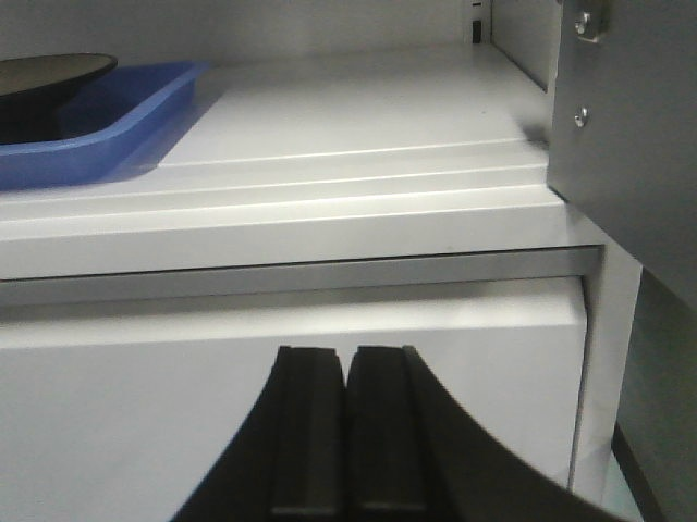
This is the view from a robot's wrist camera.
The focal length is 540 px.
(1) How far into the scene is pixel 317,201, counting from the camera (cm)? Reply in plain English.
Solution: The distance from the camera to pixel 317,201 is 27.2 cm.
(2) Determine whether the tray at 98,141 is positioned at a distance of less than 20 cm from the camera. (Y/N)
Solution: N
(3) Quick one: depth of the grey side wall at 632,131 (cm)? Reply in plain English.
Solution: Along the camera's viewing axis, the grey side wall at 632,131 is 18.4 cm out.
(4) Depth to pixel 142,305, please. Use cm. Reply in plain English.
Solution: In camera coordinates, pixel 142,305 has a depth of 29.6 cm.
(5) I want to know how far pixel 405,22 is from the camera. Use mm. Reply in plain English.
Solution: Looking through the camera, pixel 405,22 is about 619 mm away.
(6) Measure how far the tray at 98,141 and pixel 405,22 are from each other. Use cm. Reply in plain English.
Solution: A string stretched from the tray at 98,141 to pixel 405,22 would measure 43.2 cm.
